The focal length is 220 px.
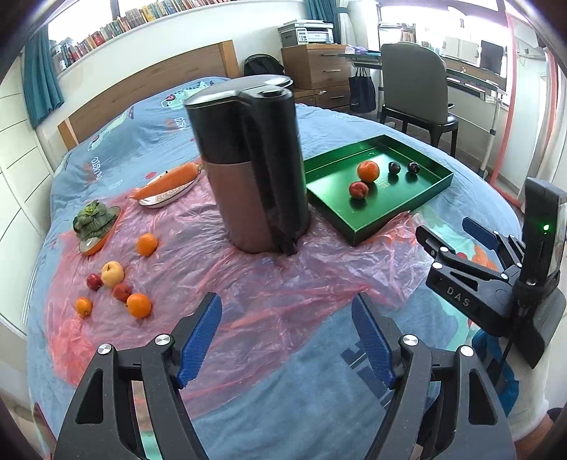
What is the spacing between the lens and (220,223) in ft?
1.270

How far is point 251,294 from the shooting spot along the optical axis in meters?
0.273

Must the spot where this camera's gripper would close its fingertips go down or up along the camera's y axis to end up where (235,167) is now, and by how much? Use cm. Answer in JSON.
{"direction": "up", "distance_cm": 11.4}

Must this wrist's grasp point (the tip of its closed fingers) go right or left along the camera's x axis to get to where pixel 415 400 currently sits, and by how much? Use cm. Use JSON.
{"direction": "right", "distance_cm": 3.9}

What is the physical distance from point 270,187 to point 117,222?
43.9cm

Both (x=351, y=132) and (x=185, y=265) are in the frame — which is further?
(x=351, y=132)

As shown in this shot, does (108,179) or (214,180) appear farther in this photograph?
(108,179)

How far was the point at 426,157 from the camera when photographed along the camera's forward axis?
39.6 cm

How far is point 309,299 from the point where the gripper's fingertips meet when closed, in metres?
0.134

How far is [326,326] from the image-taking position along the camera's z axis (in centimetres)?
23.7

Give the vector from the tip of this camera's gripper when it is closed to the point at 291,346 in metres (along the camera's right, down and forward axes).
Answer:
(0.008, 0.088, 0.096)

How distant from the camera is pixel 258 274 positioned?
0.296 m

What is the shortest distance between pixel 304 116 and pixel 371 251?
678 millimetres

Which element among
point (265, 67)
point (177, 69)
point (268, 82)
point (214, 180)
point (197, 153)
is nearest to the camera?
point (268, 82)

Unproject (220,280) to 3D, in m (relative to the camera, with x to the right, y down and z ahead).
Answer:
(-0.092, 0.060, 0.300)

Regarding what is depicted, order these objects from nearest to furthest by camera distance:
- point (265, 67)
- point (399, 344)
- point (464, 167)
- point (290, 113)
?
1. point (399, 344)
2. point (290, 113)
3. point (464, 167)
4. point (265, 67)

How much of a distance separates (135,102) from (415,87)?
186.7 cm

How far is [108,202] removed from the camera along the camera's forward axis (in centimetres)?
49.6

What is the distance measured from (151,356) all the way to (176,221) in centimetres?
37.7

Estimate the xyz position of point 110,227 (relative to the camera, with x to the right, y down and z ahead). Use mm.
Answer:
(-450, -29, 429)

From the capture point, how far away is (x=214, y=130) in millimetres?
195

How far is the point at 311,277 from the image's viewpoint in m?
0.277

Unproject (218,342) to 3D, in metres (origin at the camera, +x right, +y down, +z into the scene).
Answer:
(-0.082, 0.128, 0.239)

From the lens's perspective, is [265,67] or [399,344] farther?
[265,67]

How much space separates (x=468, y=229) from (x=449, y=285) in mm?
130

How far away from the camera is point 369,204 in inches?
14.36

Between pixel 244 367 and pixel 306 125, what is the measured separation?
0.704 meters
